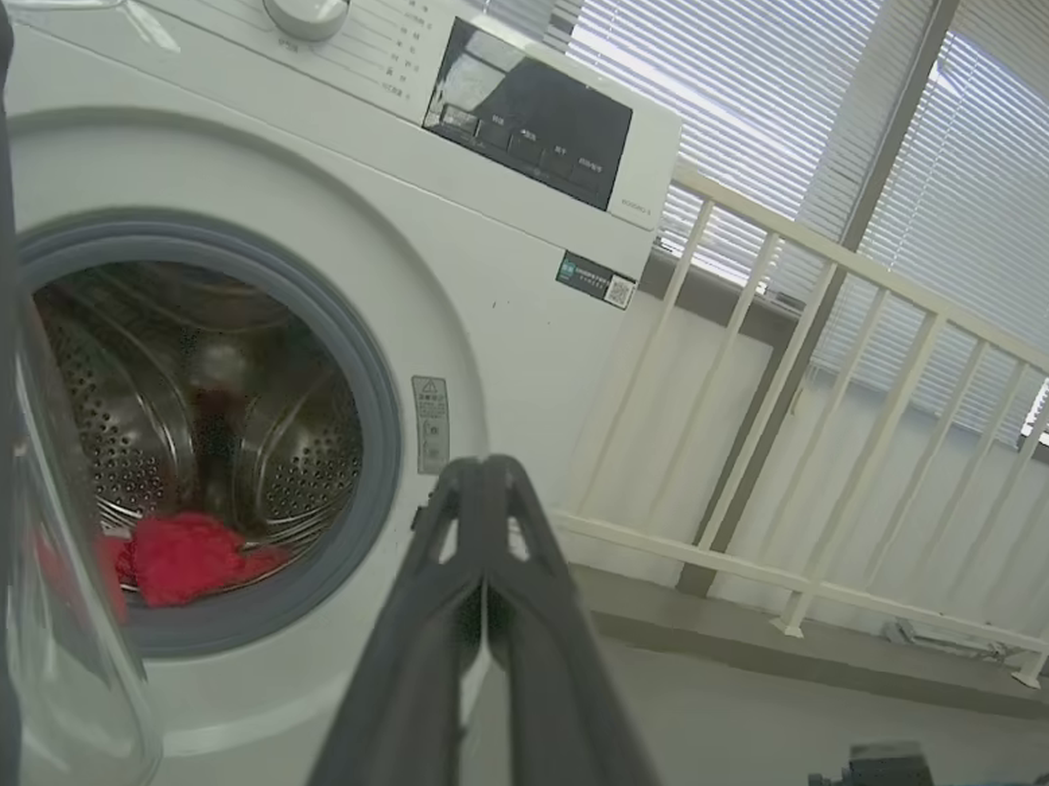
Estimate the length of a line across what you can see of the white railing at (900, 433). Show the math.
Real span: about 80.9 cm
Endpoints: (795, 634), (965, 311)
Span in pixels = sqrt((965 - 795)^2 + (634 - 311)^2) = 365 px
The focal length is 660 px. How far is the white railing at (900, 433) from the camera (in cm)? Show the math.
Distance = focal length * real span / span in pixels = 660 * 80.9 / 365 = 146.3 cm
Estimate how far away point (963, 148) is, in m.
1.536
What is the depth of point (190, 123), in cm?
42.5
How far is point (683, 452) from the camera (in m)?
1.400
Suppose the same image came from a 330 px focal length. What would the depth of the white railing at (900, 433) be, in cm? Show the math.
Distance = focal length * real span / span in pixels = 330 * 80.9 / 365 = 73.1 cm
